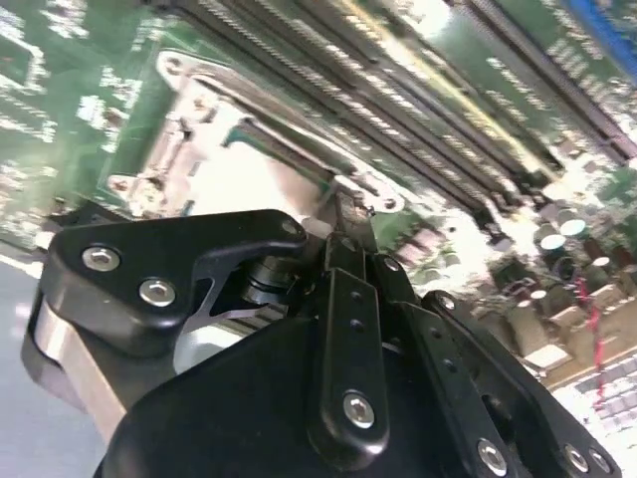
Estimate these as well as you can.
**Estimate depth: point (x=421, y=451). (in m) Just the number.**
0.068

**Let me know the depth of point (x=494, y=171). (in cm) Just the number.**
15.1

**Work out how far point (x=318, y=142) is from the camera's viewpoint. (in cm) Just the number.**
14.4

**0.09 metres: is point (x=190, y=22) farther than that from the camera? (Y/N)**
Y

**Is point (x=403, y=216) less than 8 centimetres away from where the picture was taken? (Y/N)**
N

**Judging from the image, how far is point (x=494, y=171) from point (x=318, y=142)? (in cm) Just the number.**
6.9

